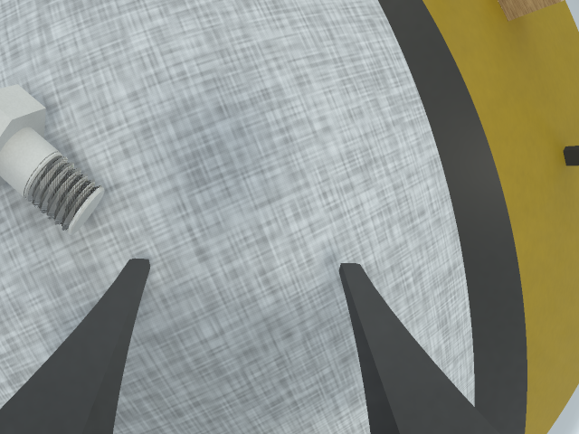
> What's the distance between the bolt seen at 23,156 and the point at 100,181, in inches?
1.3 inches
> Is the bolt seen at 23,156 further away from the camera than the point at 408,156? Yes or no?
no
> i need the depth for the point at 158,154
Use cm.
11.5 centimetres
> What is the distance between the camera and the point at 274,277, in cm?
13.6 centimetres
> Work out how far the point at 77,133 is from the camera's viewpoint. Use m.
0.102 metres
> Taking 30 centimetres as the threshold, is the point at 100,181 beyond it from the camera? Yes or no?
no
